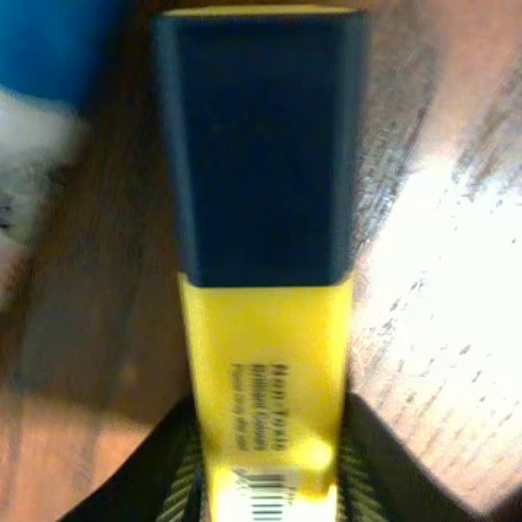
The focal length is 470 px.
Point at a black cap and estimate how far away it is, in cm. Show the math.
Pixel: (260, 71)
Endpoints: (168, 147), (355, 147)
Size in pixels = 355 - 168 = 187 px
True size ≈ 2.3 cm
Distance = focal length × true size / size in pixels = 470 × 2.3 / 187 = 5.8 cm
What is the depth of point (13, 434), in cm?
10.0
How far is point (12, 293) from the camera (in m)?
0.083
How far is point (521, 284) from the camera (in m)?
0.083
